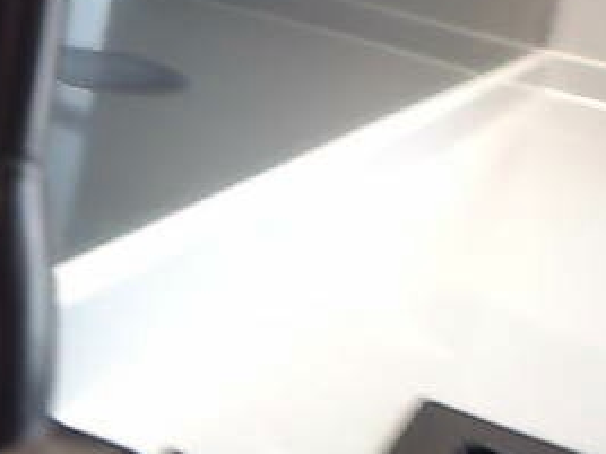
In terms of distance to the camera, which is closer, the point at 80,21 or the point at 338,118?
the point at 80,21

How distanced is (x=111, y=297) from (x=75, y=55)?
9.2 centimetres

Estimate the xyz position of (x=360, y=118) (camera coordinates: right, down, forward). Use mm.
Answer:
(39, -73, 688)

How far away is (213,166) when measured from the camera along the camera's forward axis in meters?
0.50

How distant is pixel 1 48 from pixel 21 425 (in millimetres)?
70

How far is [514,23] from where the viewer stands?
1056mm

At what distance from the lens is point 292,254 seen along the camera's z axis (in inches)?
22.28

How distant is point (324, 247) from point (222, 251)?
0.14 metres

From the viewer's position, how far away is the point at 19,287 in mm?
183

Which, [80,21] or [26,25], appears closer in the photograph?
[26,25]

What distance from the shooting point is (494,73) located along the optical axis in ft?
3.43

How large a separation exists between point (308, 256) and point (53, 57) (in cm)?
41.7

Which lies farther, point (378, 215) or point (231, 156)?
point (378, 215)

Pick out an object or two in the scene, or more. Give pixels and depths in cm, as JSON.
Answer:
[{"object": "pale countertop", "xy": [485, 249], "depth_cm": 65.8}]

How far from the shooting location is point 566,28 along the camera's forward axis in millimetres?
1278

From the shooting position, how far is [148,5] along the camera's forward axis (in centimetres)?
40.2

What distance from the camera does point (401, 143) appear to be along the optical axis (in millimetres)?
728

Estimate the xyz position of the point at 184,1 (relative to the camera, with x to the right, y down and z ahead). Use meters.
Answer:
(-0.050, -0.096, 0.429)
